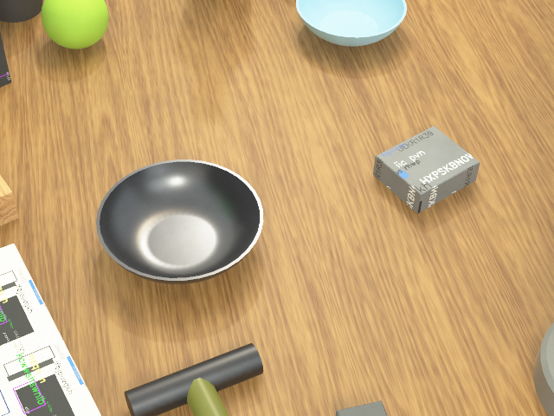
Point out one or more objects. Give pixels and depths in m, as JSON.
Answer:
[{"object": "box", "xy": [426, 169], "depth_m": 0.926}]

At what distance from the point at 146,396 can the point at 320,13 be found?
571 mm

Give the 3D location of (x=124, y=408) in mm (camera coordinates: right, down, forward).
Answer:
(-123, 161, 765)

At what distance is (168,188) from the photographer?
0.918 meters

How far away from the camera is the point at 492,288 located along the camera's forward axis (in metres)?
0.860

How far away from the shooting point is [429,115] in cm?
102.4

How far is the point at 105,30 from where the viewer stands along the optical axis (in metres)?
1.081

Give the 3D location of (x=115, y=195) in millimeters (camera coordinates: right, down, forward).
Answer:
(-151, -12, 889)

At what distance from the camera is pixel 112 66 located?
3.517 ft

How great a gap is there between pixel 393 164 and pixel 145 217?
24.5 centimetres

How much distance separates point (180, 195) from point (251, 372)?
219 mm

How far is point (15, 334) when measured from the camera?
0.567 metres

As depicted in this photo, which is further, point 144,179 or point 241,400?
point 144,179

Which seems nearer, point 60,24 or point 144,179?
point 144,179

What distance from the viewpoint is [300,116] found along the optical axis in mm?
1019

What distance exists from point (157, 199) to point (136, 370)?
18.9 cm

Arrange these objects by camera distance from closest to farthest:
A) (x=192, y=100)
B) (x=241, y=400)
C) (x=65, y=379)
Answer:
(x=65, y=379) → (x=241, y=400) → (x=192, y=100)

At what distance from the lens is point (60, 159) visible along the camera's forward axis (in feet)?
3.166
